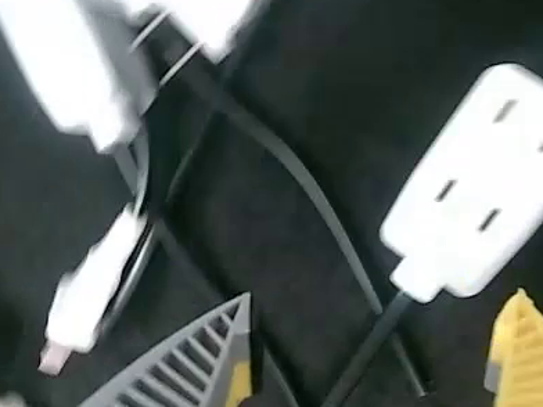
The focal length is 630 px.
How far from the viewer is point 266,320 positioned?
18.7 cm

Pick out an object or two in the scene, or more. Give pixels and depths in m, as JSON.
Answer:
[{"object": "white outlet socket", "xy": [491, 183], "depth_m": 0.149}]

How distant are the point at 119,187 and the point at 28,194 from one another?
0.119 feet

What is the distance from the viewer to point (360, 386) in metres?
0.176

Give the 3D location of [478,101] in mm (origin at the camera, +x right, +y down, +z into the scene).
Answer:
(49, -24, 150)

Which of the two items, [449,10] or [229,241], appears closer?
[449,10]

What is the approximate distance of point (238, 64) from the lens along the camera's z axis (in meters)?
0.193

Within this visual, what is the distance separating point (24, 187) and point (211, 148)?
72 mm

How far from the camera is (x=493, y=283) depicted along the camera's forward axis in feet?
0.539

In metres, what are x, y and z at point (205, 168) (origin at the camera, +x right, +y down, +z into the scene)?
(-0.020, -0.011, 0.196)

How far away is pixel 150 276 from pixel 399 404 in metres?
0.086

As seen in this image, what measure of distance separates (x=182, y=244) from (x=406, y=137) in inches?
2.99

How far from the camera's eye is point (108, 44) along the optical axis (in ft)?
0.612

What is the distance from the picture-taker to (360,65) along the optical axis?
0.180 m

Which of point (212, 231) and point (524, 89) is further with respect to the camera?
point (212, 231)

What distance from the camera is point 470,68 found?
16.9cm

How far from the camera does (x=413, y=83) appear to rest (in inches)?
6.87
